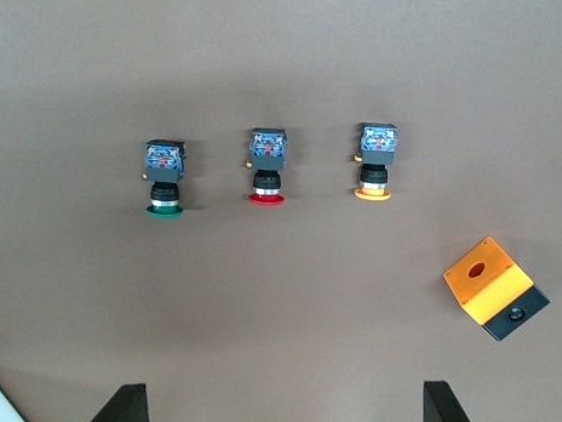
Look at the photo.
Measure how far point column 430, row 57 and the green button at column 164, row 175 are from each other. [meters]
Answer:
Point column 430, row 57 and the green button at column 164, row 175 are 0.295 meters apart.
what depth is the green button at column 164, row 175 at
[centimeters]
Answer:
The camera sees the green button at column 164, row 175 at a depth of 48.9 centimeters.
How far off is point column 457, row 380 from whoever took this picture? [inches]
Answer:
Seen from the camera, point column 457, row 380 lies at a depth of 23.5 inches.
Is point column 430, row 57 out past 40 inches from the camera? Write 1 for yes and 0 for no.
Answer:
0
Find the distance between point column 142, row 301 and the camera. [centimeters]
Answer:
Looking through the camera, point column 142, row 301 is about 57.5 centimeters away.
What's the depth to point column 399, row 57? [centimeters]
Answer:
From the lens, point column 399, row 57 is about 46.6 centimeters away.
